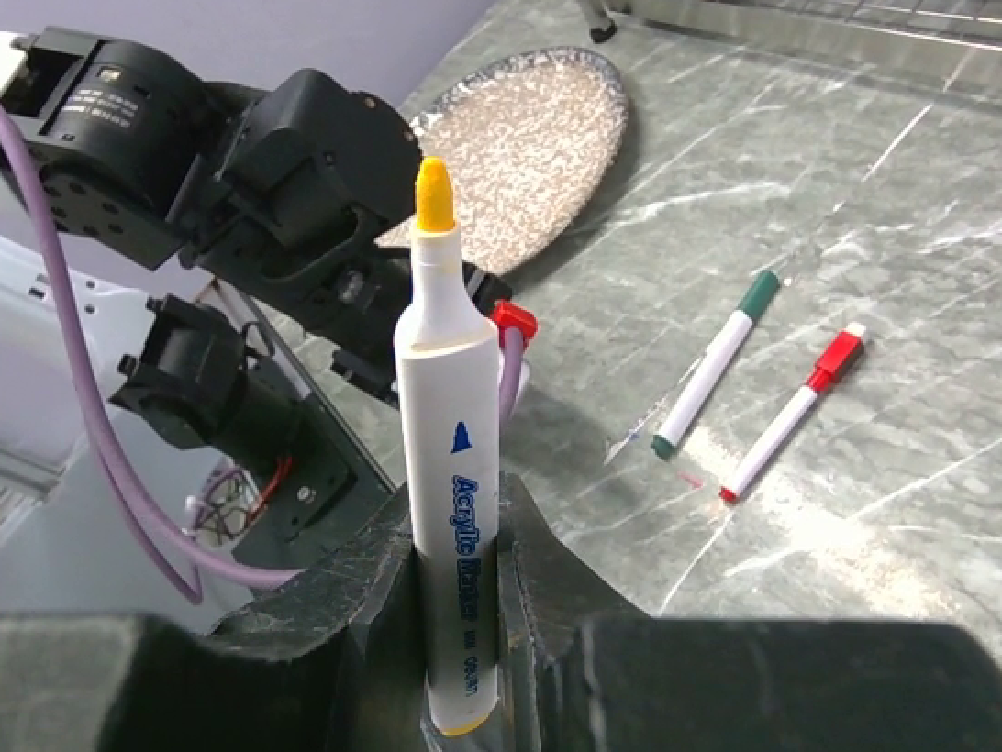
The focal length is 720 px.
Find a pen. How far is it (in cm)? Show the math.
Pixel: (845, 351)
Opposite edges: (720, 496), (863, 329)
Apparent span = sqrt((863 - 720)**2 + (496 - 329)**2) = 220 px
Real span ~ 11.1 cm
Distance from the camera = focal length * real span / apparent span = 720 * 11.1 / 220 = 36.3 cm
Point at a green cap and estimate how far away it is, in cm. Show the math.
Pixel: (766, 285)
Opposite edges: (747, 314), (773, 274)
Apparent span = sqrt((773 - 747)**2 + (314 - 274)**2) = 48 px
Real span ~ 2.9 cm
Distance from the camera = focal length * real span / apparent span = 720 * 2.9 / 48 = 43.5 cm
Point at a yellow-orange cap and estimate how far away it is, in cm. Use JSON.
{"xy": [432, 189], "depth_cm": 8.7}
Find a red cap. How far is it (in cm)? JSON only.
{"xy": [509, 314], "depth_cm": 32.6}
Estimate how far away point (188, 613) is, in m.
0.552
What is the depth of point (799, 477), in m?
0.356
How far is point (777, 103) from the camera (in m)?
0.484
